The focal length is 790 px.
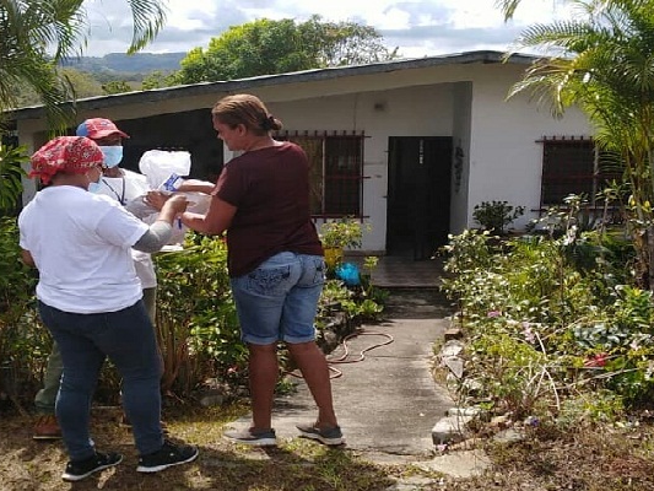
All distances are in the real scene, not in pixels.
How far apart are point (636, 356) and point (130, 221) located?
2975mm

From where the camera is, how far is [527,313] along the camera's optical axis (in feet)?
19.3

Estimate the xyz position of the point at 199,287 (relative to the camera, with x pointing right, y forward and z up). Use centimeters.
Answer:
(-84, 522, -28)

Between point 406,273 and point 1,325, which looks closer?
point 1,325

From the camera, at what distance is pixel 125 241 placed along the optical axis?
3.04 metres

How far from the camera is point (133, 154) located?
11.6m

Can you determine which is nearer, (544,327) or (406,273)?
(544,327)

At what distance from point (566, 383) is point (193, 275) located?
2.41m

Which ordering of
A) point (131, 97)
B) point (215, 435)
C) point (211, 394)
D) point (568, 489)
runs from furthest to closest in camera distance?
point (131, 97) > point (211, 394) > point (215, 435) > point (568, 489)

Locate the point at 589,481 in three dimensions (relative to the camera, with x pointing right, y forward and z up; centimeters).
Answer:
(108, 328, -97)

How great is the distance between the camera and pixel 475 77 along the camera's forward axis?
10991mm

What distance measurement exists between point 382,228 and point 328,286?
3793 mm

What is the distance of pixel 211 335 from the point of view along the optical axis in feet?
16.1

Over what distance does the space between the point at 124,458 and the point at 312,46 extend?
38429 millimetres

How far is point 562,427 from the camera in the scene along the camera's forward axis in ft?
12.1

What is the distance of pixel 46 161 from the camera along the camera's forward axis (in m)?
3.10

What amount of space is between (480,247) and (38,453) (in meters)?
5.56

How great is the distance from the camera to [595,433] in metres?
3.69

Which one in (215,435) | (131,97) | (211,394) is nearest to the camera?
(215,435)

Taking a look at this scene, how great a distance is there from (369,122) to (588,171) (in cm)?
325

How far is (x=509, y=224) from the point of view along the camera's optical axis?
11.2 meters

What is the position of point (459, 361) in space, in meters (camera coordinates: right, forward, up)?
(1.01, 6.09, -0.89)

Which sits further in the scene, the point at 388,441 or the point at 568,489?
the point at 388,441
